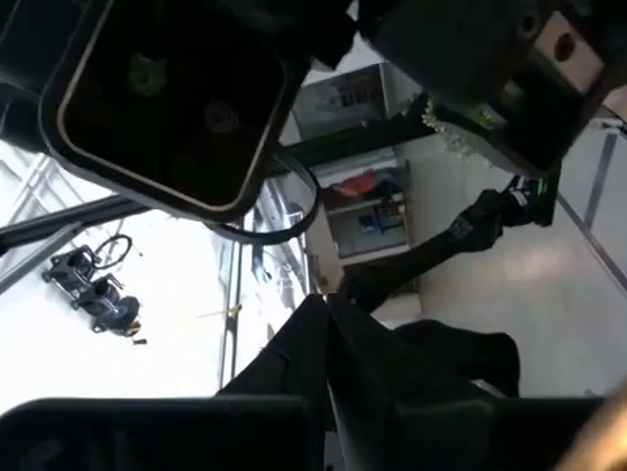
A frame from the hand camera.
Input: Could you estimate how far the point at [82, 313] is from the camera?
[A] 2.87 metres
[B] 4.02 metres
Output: A
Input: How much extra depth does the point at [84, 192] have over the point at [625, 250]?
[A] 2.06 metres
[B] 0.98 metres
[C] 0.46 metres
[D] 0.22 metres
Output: B
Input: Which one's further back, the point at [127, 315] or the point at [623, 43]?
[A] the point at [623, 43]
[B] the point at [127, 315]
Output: B
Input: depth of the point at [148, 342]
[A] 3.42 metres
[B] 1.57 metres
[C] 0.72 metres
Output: A
